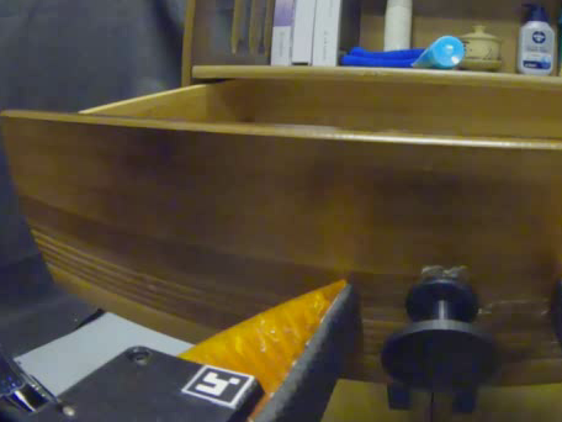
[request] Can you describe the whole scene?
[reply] A wooden drawer with dark hardware on its front is pulled open, and a gripper with an orange and black finger is in front of it. Above and behind the drawer is a shelf holding boxes, bottles, a lidded pot and something blue. Dark grey fabric hangs on the left.
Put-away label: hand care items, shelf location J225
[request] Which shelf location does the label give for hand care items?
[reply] The label gives shelf location J225.
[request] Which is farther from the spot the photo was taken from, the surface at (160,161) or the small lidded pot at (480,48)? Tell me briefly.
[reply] The farther one is the small lidded pot at (480,48).
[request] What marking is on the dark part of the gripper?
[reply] It has a square black-and-white marker with a blocky pattern.
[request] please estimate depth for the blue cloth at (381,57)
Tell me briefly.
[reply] That's 0.49 m.
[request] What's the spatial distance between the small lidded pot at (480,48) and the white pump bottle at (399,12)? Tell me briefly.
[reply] About 0.15 m.
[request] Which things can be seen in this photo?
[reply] There is an open wooden drawer, dark knobs, a gripper with an orange finger, and a shelf with pale boxes, bottles, a small pot and a blue cloth.
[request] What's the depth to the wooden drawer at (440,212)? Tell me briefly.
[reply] 0.13 m, roughly.
